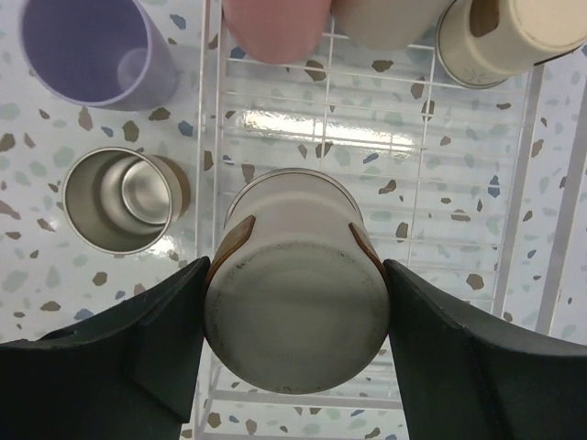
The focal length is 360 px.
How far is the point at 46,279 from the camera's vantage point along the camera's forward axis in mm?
344

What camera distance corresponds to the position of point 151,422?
3.46 inches

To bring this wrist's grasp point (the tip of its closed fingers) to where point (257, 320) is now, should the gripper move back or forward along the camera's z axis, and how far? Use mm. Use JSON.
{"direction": "back", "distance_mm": 31}

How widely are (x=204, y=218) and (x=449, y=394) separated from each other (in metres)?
0.294

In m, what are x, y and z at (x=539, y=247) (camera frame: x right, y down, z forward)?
(0.250, 0.022, 0.373)

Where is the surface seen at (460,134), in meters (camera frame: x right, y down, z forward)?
(0.155, -0.088, 0.346)

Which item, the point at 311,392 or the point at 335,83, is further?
the point at 335,83

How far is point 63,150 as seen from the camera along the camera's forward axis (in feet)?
1.064

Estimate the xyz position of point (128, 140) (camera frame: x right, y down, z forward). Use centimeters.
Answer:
(-15.7, -7.7, 32.7)

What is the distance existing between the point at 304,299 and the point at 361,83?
27.1 cm

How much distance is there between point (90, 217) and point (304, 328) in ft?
0.760

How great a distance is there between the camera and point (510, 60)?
0.234 meters

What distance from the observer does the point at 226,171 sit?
33.8 centimetres

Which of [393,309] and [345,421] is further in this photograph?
[345,421]

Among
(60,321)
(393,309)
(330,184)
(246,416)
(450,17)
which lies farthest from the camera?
(246,416)

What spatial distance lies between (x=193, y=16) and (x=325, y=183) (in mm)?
241

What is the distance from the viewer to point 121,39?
28.5cm

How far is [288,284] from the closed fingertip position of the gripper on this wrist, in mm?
35

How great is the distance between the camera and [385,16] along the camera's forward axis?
0.232 m

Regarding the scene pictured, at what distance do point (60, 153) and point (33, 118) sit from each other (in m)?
0.037

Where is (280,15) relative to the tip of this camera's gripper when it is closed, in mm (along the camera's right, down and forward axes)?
(-10, -136, 52)

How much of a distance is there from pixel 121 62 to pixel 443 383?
346mm

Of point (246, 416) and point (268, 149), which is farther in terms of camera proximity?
point (246, 416)

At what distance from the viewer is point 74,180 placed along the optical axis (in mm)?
261

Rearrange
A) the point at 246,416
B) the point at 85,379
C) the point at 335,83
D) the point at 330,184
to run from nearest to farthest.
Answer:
the point at 85,379, the point at 330,184, the point at 335,83, the point at 246,416

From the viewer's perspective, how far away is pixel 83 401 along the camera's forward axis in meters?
0.062

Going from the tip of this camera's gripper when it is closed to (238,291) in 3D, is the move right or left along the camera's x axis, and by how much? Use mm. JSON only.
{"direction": "left", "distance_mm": 19}
